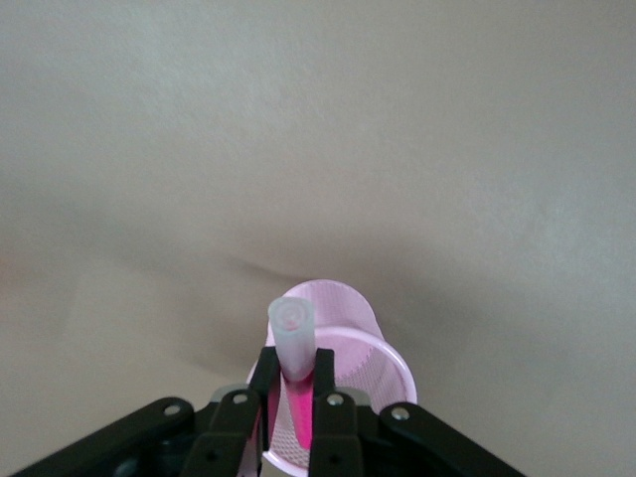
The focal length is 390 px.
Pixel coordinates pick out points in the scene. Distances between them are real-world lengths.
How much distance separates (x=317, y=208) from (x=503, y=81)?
15.3 cm

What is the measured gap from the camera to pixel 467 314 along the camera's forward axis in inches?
11.44

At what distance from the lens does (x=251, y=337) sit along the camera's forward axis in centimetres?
28.8

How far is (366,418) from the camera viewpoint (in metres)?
0.12

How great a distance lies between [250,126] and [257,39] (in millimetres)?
56

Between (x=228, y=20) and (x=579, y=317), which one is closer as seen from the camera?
(x=228, y=20)

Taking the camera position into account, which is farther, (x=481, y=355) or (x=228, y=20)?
(x=481, y=355)

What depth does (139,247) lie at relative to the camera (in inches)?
10.74

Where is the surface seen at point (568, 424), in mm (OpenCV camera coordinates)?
(202, 149, 311)

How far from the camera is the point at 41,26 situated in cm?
24.5

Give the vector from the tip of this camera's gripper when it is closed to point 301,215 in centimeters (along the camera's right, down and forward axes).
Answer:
(-0.3, -8.2, 10.8)

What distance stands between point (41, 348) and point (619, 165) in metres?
0.44

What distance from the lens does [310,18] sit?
0.25 metres

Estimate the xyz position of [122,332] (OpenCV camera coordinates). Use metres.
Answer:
(-0.147, 0.066, 0.284)

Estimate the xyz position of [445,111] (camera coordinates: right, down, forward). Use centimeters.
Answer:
(8.6, -9.0, 26.3)

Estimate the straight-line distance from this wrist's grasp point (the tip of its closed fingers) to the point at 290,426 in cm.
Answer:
7.0

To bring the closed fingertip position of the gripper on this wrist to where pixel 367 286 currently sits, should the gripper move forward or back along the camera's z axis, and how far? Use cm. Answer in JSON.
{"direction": "forward", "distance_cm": 11.9}

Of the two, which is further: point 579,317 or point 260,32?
point 579,317

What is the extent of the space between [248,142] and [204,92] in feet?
0.14

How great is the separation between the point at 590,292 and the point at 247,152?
0.28 m

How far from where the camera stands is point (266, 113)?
259 millimetres

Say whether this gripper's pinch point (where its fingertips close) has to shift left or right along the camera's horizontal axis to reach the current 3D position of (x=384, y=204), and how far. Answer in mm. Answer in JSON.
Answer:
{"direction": "right", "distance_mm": 55}

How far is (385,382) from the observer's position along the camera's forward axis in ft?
0.74

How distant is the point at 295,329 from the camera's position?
0.13 meters

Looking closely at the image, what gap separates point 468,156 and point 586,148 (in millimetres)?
86
